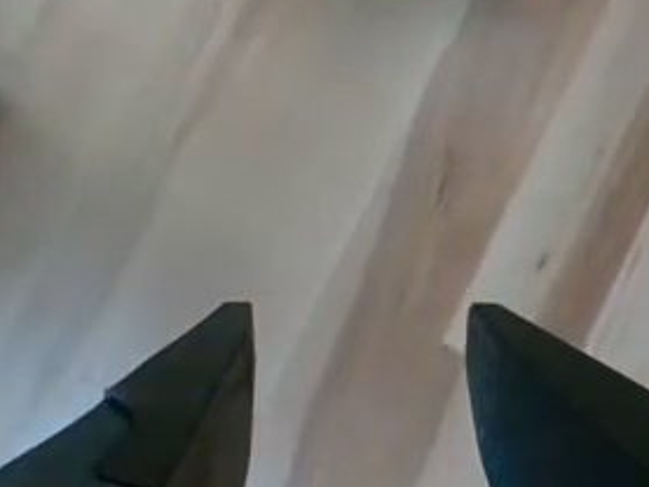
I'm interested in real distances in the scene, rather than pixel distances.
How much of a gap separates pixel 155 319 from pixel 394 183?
94 mm

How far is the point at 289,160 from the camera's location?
0.860 ft

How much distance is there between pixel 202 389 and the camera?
0.077 m

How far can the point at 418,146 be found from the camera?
26.4 centimetres

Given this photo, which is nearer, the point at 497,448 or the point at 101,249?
the point at 497,448

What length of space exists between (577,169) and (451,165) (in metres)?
0.044

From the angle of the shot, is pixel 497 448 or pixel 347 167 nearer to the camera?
pixel 497 448

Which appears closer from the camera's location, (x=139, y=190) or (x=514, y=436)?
(x=514, y=436)

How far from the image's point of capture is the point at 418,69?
266mm

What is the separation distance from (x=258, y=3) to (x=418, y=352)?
134 mm

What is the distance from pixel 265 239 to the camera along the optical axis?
260 millimetres

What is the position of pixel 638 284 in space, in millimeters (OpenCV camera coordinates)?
(108, 14, 265)

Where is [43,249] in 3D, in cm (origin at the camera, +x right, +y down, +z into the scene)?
(-9.6, 0.2, 25.7)

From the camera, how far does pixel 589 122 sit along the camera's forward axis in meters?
0.268

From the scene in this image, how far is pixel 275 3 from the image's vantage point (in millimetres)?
265

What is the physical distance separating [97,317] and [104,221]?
0.107 ft

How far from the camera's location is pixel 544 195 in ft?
0.871

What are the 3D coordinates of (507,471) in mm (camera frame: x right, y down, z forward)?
(22, 27, 93)

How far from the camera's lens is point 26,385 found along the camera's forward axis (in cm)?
25.4

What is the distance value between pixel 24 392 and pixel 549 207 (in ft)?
0.623

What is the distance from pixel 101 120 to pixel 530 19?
0.155m
